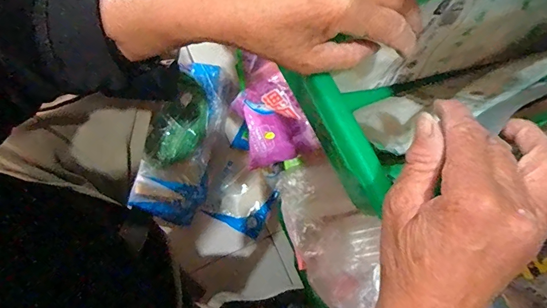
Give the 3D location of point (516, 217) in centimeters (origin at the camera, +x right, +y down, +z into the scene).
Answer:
(12.0, 3.1, 19.5)

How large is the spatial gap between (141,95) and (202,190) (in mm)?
381

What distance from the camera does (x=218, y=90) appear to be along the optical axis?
87.9 centimetres

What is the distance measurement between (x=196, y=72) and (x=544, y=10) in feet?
2.256

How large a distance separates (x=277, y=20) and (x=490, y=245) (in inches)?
6.75

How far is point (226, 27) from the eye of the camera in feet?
0.784

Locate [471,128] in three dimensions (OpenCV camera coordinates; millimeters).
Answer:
(110, -15, 216)

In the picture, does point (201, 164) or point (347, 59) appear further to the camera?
point (201, 164)

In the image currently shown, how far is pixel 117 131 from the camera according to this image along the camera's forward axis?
49.9 cm

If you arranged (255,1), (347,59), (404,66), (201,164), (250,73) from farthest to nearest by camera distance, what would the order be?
(201,164)
(250,73)
(404,66)
(347,59)
(255,1)

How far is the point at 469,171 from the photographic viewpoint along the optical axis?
0.669 feet

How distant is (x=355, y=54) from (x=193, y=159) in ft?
2.055

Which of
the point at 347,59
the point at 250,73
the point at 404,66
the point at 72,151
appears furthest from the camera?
the point at 250,73

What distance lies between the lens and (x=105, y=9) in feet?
0.797

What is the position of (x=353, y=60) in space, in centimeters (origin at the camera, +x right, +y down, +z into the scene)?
(5.5, -6.6, 26.1)

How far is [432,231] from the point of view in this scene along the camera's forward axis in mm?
209

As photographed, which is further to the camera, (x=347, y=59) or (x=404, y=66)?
(x=404, y=66)

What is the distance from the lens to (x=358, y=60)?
26.2cm

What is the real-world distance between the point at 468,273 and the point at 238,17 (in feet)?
0.646

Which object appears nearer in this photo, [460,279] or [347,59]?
[460,279]

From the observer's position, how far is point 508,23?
1.205 ft

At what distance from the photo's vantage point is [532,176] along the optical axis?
0.717ft

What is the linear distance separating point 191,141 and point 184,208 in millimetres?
154
